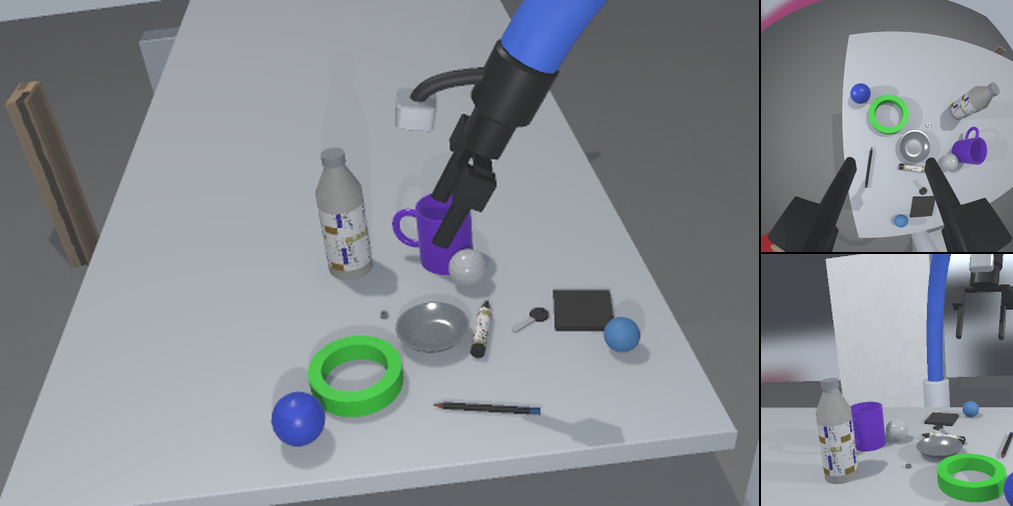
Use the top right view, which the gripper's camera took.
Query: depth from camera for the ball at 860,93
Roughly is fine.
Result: 29 cm.
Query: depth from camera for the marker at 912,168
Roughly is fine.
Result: 30 cm.
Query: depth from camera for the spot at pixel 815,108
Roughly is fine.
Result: 128 cm.
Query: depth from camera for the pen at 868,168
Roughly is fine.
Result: 30 cm.
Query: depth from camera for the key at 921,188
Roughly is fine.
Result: 30 cm.
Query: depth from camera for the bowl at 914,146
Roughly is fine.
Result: 32 cm.
